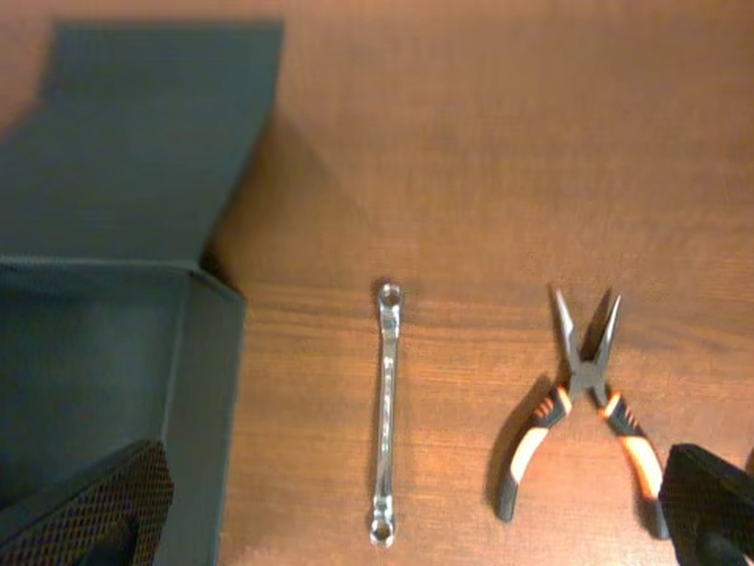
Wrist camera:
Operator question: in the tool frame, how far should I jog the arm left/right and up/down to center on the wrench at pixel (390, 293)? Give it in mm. Go 19 mm left and 88 mm down.
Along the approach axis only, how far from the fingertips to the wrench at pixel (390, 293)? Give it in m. Approx. 0.257 m.
